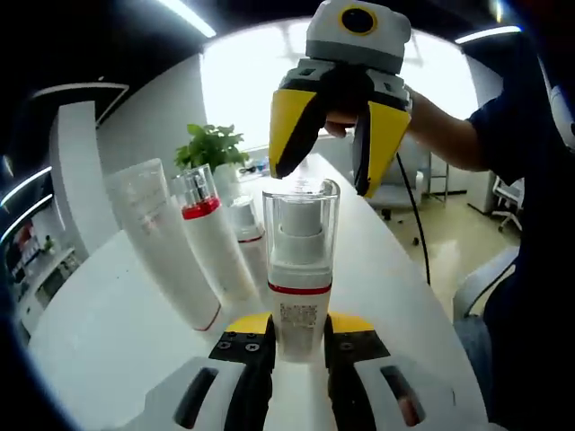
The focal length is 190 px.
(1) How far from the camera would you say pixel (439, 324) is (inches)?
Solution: approximately 5.2 inches
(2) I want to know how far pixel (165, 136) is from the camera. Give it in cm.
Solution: approximately 182.5 centimetres
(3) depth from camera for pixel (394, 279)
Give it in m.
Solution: approximately 0.209 metres
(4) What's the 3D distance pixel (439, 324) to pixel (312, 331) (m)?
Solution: approximately 0.151 metres
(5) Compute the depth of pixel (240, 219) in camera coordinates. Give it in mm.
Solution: approximately 184 millimetres
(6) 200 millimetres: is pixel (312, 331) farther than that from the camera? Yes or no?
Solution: no
